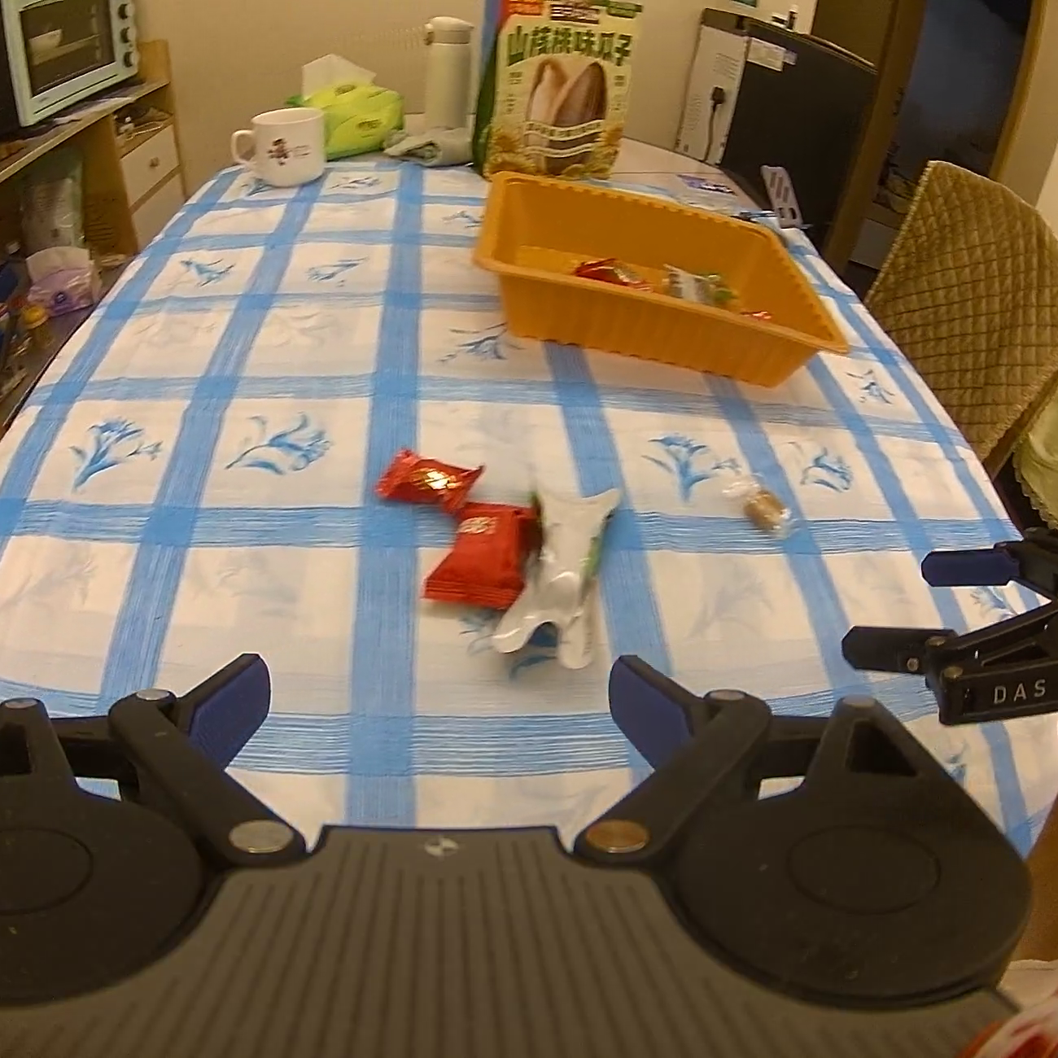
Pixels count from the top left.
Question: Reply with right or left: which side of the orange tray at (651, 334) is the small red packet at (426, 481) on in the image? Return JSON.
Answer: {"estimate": "left"}

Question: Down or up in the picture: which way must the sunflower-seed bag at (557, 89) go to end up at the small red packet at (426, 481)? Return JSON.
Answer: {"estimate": "down"}

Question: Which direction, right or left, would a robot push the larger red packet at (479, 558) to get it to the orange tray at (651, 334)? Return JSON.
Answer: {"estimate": "right"}

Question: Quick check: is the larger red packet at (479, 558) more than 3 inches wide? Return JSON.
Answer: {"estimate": false}

